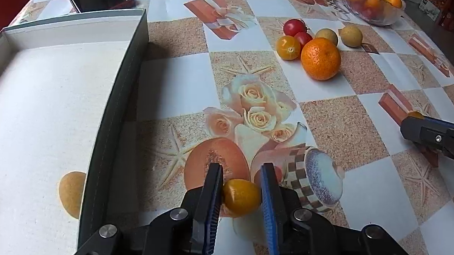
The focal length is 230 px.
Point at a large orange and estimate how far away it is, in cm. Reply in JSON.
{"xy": [319, 57], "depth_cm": 18.8}
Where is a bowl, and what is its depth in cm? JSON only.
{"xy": [366, 4], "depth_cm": 28.1}
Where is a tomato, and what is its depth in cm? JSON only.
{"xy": [288, 47], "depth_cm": 20.6}
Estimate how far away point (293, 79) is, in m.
0.203
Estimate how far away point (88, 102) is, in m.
0.156
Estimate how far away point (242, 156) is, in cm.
15.2
